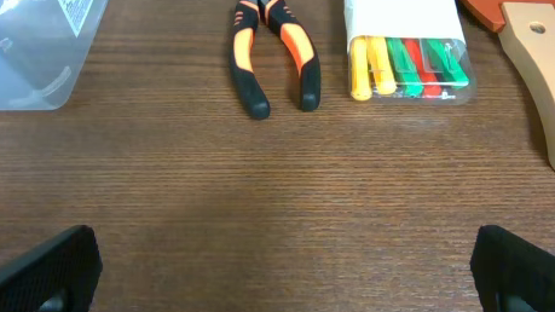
Q1. What left-right shift would put the TCP in line with the container at pixel column 409, row 58? A rough figure will do. Say it as you would aloud.
A1. Three inches right

Q2. If I'm looking through this camera, how far away is the container at pixel column 409, row 58? A rough figure will do. Say it as you would aloud.
A2. Nine inches

Q3. Tell me the gap between the fingertips and the red-black pliers. A rough figure will do. Say it as you would aloud.
A3. Eight inches

